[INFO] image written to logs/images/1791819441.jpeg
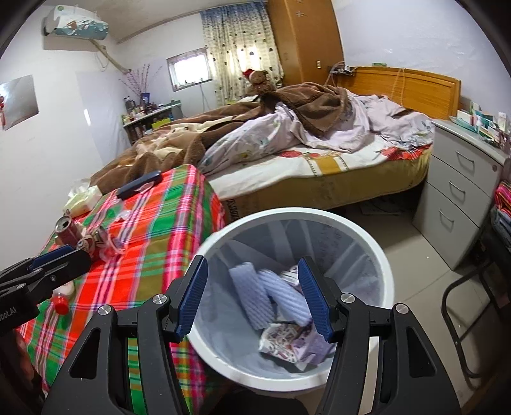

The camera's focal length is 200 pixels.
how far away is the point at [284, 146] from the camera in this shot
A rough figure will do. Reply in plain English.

Estimated at 78 cm.

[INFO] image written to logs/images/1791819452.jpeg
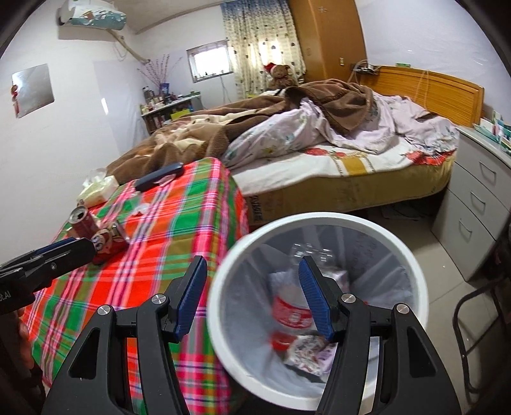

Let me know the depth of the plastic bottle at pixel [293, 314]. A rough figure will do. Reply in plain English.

Maybe 20 cm.

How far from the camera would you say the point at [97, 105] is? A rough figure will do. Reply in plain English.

The point at [97, 105] sits about 122 cm away.

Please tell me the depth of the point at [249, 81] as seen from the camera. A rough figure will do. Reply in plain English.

213 cm or so.

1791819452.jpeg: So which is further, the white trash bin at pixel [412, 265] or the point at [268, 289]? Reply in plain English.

The point at [268, 289] is the more distant one.

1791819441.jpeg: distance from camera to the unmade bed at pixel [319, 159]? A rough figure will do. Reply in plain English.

67 cm.

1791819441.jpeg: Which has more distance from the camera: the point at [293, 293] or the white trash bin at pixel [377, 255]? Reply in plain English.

That's the point at [293, 293].

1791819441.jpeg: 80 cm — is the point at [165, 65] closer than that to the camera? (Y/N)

N

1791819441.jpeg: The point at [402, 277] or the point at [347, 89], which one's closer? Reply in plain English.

It's the point at [402, 277].

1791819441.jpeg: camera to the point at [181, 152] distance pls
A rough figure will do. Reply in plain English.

Roughly 68 cm.

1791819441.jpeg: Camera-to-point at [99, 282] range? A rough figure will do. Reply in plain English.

Roughly 23 cm from the viewpoint.

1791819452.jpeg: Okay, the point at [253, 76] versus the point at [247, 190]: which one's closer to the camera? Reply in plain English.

The point at [247, 190].

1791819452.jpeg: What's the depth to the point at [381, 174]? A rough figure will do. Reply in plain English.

Roughly 56 cm from the viewpoint.

